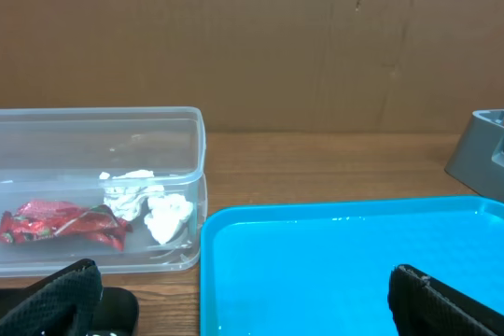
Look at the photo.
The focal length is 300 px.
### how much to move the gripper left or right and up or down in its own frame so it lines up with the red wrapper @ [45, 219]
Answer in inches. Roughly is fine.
It's 7 in left and 4 in down in the gripper's frame.

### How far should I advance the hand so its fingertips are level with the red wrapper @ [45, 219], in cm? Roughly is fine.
Around 16 cm to go.

